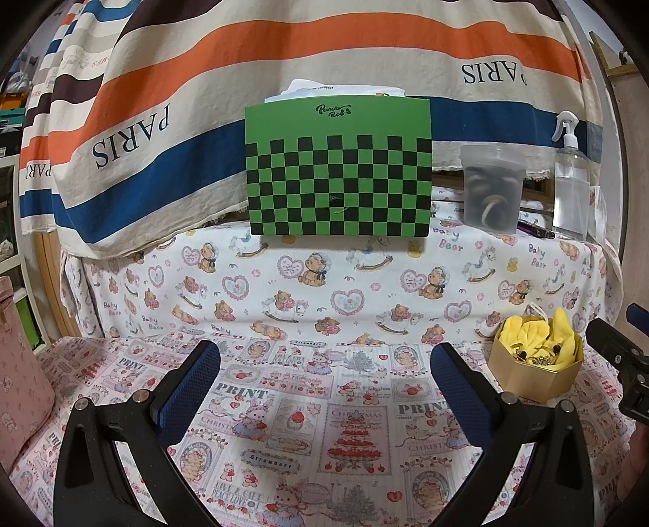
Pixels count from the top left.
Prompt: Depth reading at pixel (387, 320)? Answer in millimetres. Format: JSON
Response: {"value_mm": 277}

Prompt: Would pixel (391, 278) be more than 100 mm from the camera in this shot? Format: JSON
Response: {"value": true}

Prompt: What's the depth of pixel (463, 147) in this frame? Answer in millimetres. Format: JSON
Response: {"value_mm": 252}

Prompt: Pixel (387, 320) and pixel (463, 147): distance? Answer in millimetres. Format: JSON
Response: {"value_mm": 239}

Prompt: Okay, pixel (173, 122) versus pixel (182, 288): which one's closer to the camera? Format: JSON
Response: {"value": "pixel (173, 122)"}

